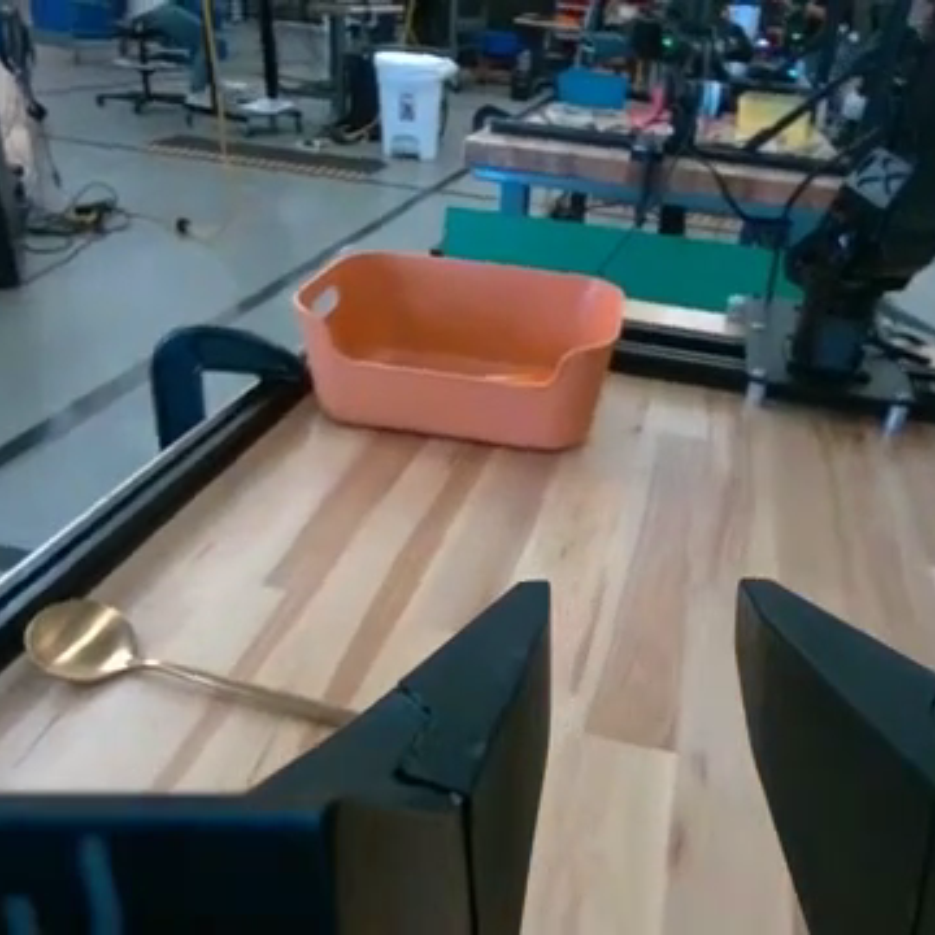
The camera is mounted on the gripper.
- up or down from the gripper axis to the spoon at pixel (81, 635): down
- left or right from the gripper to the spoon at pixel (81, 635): left
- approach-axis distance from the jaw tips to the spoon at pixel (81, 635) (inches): 8.1
